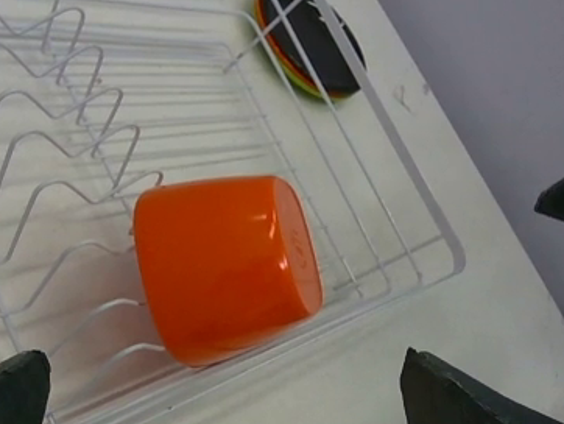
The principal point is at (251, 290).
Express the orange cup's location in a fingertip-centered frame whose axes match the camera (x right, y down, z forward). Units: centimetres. (-0.5, -4.4, 17.1)
